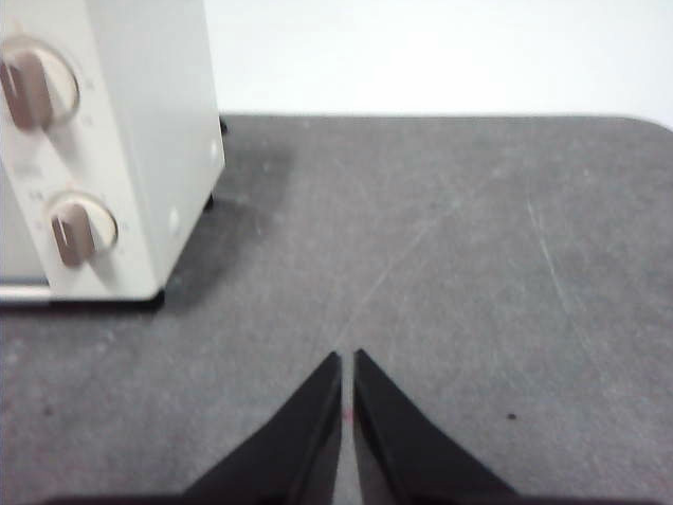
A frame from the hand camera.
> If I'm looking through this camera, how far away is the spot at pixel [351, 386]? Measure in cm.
27.4 cm
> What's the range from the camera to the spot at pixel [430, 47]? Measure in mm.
650 mm
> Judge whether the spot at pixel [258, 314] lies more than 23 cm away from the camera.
yes
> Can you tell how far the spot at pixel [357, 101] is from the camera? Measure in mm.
691 mm
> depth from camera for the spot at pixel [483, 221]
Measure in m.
0.438 m
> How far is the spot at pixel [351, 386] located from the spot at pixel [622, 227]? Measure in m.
0.312 m
